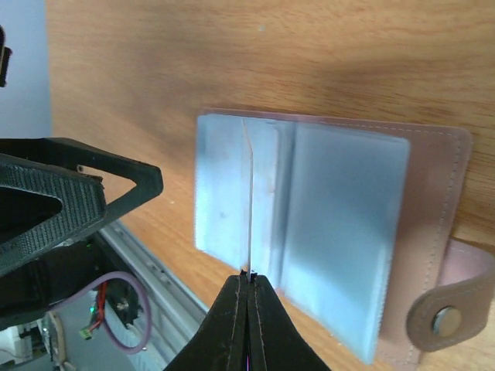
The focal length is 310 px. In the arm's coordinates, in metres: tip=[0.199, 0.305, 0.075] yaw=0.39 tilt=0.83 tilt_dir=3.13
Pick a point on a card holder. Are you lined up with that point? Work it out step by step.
Card holder: pixel (340, 232)
Going straight down, the gripper lands at: (336, 247)
Error right in the picture: about 0.000 m
Error up in the picture: about 0.006 m
Picture right, in the arm's axes = (cos(yaw), sin(yaw)) = (cos(0.39), sin(0.39)) = (0.925, 0.380)
Picture up, in the arm's axes = (-sin(yaw), cos(yaw)) = (-0.380, 0.925)
Move = error right * picture right + error up * picture up = 0.000 * (0.925, 0.380) + 0.006 * (-0.380, 0.925) = (-0.002, 0.006) m
Target = tip + move = (0.199, 0.305) + (-0.002, 0.006) = (0.197, 0.311) m
Length of the move = sqrt((-0.002)^2 + 0.006^2) = 0.006 m
Lined up (within 0.02 m)? 0.006 < 0.02, so yes
